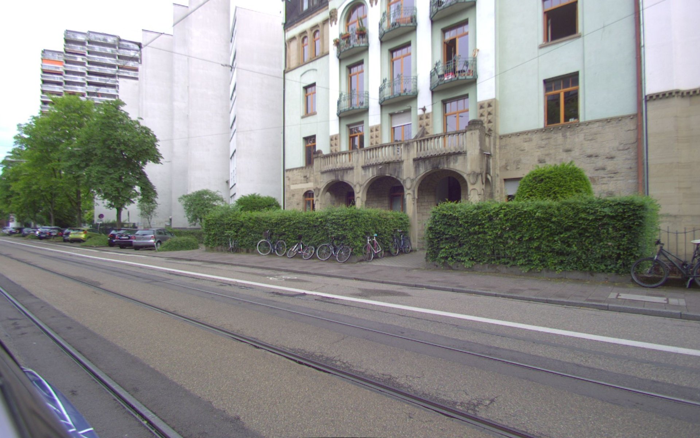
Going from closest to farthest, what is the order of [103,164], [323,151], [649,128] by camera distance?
[649,128]
[323,151]
[103,164]

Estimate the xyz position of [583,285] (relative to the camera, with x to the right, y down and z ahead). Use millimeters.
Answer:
(5649, 1568, 8608)

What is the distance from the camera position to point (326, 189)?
2070cm

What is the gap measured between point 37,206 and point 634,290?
73.6 m

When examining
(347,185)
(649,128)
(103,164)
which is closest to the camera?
(649,128)

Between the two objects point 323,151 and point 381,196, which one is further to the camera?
point 323,151

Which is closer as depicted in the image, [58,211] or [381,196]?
[381,196]

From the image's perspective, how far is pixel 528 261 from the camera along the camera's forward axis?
32.4 ft

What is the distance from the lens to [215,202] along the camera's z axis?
33.1 meters

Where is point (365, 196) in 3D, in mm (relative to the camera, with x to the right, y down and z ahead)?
(1071, -1078, 18977)

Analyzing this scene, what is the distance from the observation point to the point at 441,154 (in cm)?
1585

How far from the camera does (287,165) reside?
25.9 m

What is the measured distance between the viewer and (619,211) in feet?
28.1

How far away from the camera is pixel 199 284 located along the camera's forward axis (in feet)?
33.1

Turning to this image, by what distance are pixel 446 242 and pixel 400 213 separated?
205 inches

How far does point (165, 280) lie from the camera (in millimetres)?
10708

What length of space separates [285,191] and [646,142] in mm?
19918

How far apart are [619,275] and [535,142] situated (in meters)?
8.18

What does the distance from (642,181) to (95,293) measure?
17228mm

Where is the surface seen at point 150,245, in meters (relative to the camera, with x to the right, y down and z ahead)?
(-12.78, 1.74, 23.94)

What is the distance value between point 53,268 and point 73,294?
7.98 meters

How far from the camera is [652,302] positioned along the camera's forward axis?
270 inches

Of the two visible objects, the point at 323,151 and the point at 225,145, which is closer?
the point at 323,151
